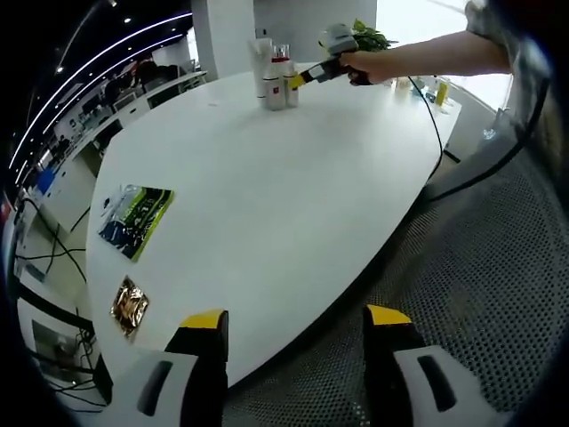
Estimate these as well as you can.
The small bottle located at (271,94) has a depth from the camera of 13.4 inches.
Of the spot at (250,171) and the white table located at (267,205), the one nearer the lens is the white table located at (267,205).
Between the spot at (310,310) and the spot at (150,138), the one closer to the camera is the spot at (310,310).
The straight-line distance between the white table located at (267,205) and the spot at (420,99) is 35.1 inches.
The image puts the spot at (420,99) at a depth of 22.1 inches.
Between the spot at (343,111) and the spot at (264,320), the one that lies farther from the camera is the spot at (343,111).
